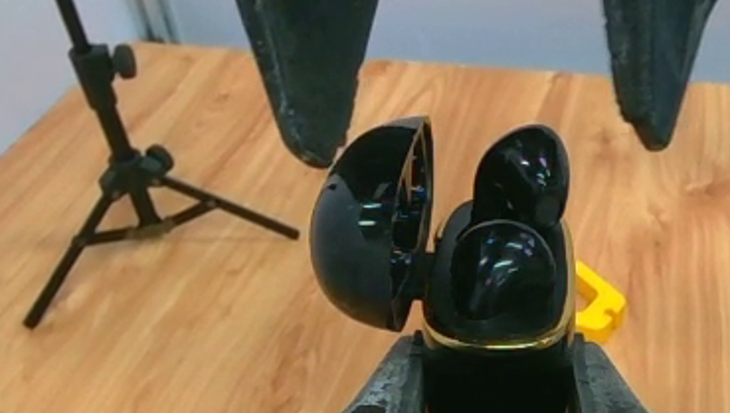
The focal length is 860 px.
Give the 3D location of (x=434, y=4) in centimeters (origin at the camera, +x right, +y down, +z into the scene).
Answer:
(7.0, -19.3, 83.6)

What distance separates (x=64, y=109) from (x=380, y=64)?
0.289m

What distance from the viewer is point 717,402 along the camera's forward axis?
1.559ft

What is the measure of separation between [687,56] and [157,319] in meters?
0.512

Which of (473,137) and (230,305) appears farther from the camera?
(473,137)

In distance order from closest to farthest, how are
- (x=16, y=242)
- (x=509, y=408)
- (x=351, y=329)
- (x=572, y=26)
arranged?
1. (x=509, y=408)
2. (x=351, y=329)
3. (x=16, y=242)
4. (x=572, y=26)

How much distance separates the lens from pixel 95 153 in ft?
2.535

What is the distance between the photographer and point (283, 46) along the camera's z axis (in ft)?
0.560

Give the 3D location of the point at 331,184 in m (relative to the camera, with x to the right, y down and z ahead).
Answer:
(-0.004, -0.003, 0.127)

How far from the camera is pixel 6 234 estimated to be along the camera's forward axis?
69.8 cm

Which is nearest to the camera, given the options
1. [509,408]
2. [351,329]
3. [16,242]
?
[509,408]

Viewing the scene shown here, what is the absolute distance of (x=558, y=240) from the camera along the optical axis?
12.9 centimetres

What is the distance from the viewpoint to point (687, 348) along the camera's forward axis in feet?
1.671

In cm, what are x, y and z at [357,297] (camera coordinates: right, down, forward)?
(-0.1, 1.2, 11.7)

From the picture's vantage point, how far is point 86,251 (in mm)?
668

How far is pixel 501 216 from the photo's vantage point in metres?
0.133

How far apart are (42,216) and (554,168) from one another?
0.635 meters

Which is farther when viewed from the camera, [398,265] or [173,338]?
[173,338]

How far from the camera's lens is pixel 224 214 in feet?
2.237

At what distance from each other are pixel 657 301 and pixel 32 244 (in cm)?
46.0

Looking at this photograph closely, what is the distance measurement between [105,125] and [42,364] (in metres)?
0.161

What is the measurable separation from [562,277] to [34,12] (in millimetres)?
777

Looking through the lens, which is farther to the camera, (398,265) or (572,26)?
(572,26)
